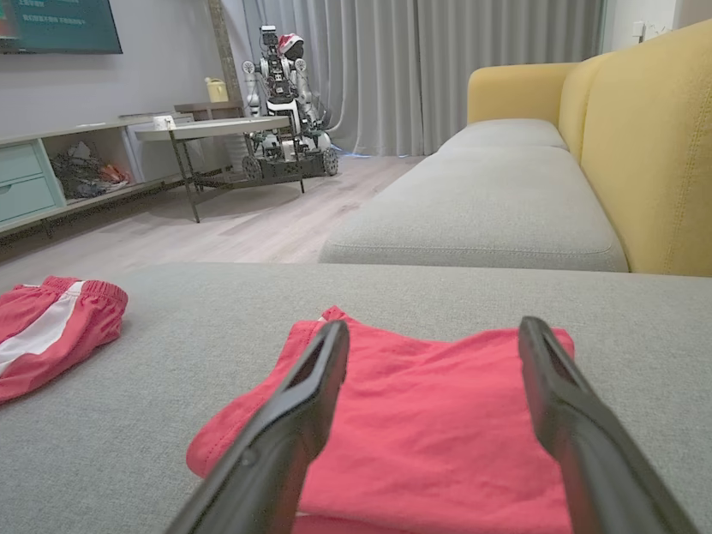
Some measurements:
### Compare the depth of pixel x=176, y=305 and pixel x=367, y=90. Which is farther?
Pixel x=367, y=90

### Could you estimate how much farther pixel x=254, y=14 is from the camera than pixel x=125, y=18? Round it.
About 1.0 m

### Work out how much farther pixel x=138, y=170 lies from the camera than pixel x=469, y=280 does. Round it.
About 2.2 m

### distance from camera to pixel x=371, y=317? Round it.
About 0.4 m

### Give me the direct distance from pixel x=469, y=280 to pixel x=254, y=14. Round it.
About 4.2 m

